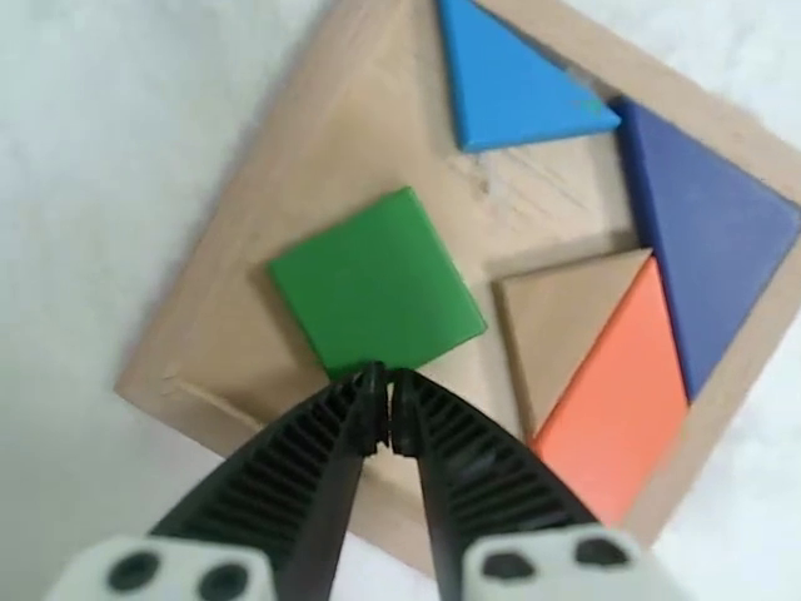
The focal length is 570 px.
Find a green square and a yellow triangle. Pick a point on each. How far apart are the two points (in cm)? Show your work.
Green square: pixel (373, 288), depth ≈ 12.5 cm
Yellow triangle: pixel (557, 309), depth ≈ 12.4 cm
Offset across the image ≈ 4.0 cm
Depth offset = 12.5 − 12.4 = 0.1 cm
Total distance = √(offset across the image² + depth offset²) = √(4.0² + 0.1²) = 4.0 cm
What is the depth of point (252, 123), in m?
0.130
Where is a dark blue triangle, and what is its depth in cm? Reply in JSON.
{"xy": [719, 231], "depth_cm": 12.4}
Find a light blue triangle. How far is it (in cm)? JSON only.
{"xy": [516, 99], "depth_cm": 12.2}
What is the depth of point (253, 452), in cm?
9.7
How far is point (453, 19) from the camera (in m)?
0.122
